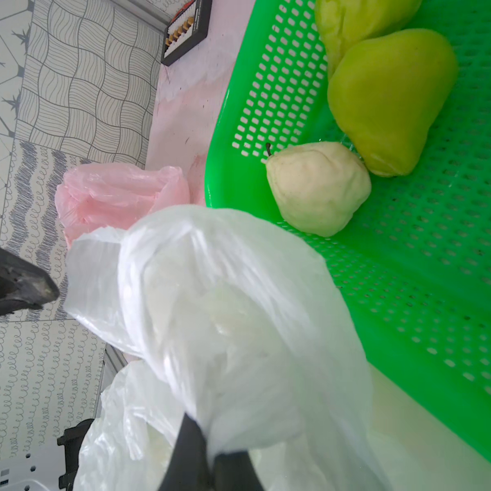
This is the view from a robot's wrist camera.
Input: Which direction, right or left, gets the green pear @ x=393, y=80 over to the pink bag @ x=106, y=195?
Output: left
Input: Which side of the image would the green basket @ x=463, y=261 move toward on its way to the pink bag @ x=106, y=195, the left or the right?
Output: left
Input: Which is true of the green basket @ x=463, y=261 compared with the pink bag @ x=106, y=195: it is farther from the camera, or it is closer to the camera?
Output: closer
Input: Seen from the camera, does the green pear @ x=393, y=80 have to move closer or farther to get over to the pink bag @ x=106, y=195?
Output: farther
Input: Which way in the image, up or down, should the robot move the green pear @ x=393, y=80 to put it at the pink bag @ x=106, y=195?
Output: down
